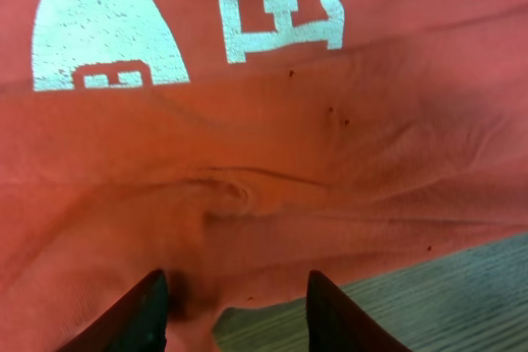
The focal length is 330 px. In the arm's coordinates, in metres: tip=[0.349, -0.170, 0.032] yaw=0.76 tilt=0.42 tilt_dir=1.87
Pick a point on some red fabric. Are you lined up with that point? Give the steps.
Red fabric: at (351, 160)
Spot straight below the gripper: (217, 242)
Error right in the image ≈ 0.059 m
Error up in the image ≈ 0.034 m
Image right, in the arm's axes = (cos(yaw), sin(yaw)) = (cos(0.76), sin(0.76)) = (0.725, 0.689)
Image up, in the arm's axes = (-sin(yaw), cos(yaw)) = (-0.689, 0.725)
Move = error right × image right + error up × image up = 0.059 × (0.725, 0.689) + 0.034 × (-0.689, 0.725) = (0.019, 0.065) m
Goal = tip + move = (0.349, -0.170) + (0.019, 0.065) = (0.368, -0.105) m
Distance to move = √(0.019² + 0.065²) = 0.068 m
Lined up (within 0.02 m)? 0.068 ≥ 0.02, so no
